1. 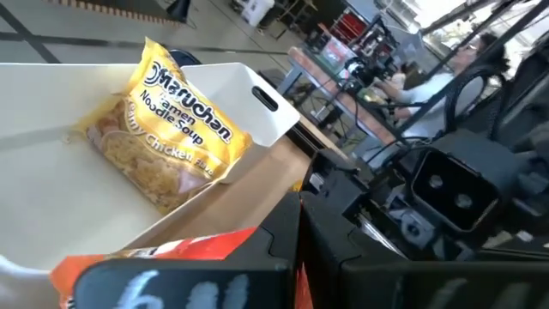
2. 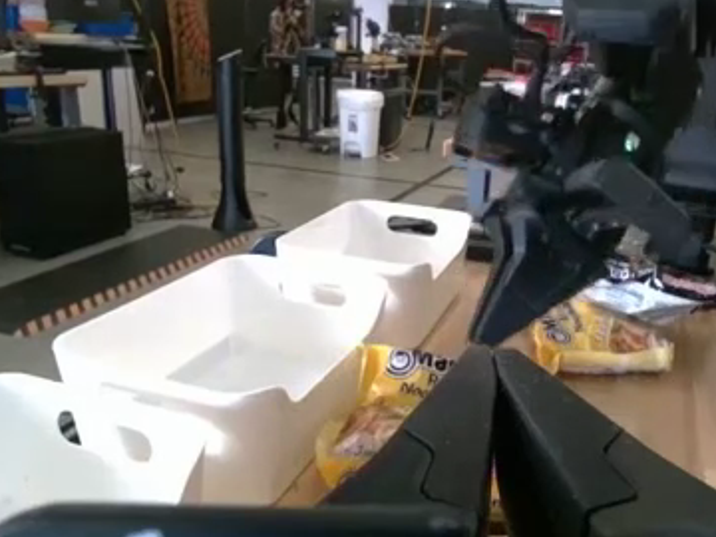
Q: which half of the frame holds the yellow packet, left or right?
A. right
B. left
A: A
